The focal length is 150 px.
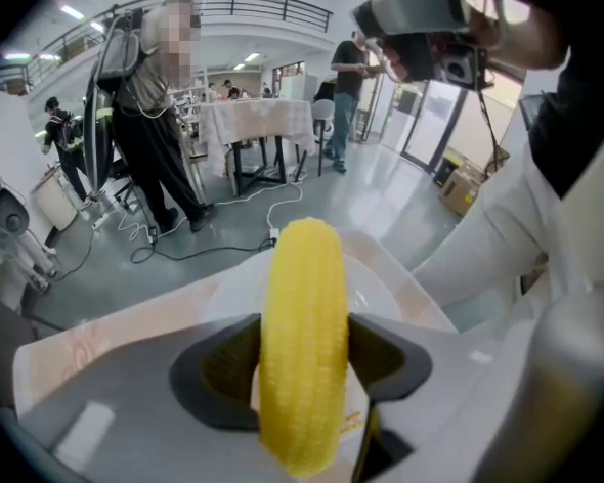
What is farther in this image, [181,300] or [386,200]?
[386,200]

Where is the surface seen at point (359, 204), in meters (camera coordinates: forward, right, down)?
(1.394, 0.551, -0.355)

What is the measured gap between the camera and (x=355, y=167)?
78.10 inches

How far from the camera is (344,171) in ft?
5.948

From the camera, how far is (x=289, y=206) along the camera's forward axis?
4.103 feet

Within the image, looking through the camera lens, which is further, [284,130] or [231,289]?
[284,130]

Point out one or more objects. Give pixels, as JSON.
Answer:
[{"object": "plate", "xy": [378, 280]}, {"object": "corn cob", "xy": [303, 280]}]

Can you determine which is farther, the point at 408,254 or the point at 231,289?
the point at 408,254

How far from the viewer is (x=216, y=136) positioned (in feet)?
2.485

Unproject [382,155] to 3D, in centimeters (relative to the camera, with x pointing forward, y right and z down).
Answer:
(268.6, 164.1, -175.8)

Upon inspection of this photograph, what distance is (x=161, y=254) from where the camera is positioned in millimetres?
822

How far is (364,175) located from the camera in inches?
72.87

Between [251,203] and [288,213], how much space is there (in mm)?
334

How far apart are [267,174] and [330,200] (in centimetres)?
73.0

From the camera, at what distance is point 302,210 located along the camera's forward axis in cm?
123.2

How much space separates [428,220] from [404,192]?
0.508 meters

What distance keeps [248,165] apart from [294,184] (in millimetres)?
726

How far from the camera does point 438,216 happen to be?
4.900 feet
